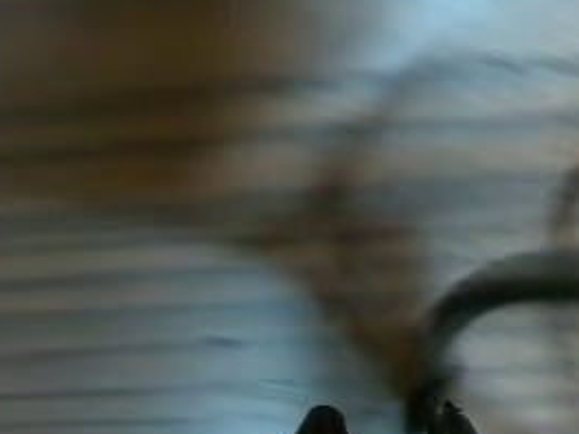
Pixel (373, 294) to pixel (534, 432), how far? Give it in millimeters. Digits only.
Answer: 41
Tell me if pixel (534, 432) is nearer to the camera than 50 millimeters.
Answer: no
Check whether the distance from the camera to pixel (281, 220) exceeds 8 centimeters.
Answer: yes
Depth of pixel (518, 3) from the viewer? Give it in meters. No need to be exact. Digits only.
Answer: 0.10
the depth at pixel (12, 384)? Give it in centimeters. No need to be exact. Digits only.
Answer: 12
